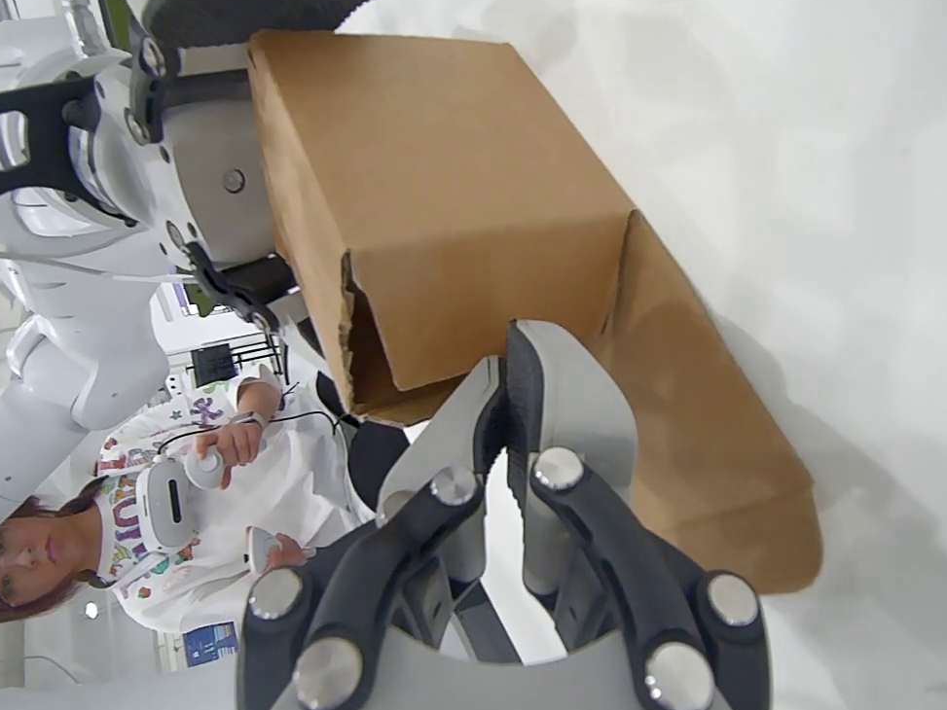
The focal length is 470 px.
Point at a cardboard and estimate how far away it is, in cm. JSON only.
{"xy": [440, 204], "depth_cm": 10.8}
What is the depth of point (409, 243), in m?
0.101
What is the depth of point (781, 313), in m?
0.097
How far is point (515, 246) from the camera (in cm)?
11.3
